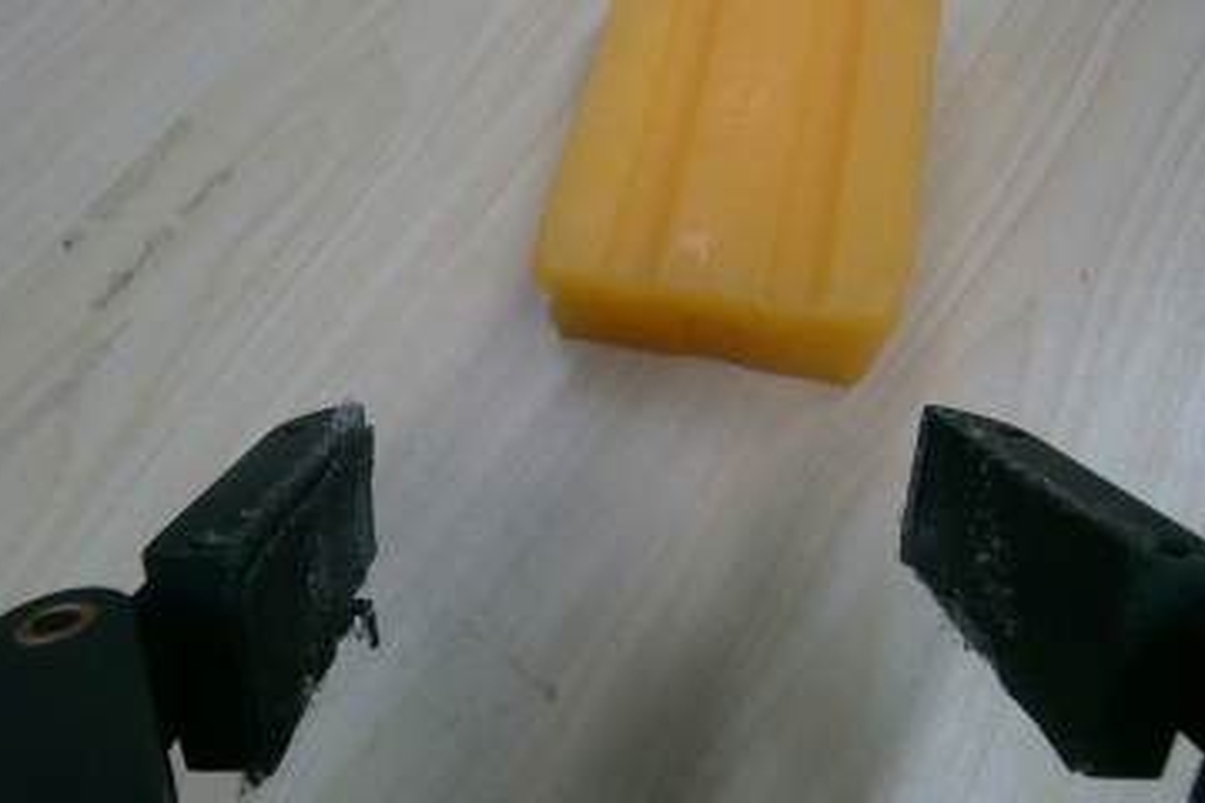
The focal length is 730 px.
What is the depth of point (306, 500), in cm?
7.5
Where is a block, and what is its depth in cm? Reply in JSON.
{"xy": [744, 165], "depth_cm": 14.1}
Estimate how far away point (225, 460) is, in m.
0.169
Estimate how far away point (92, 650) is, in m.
0.059
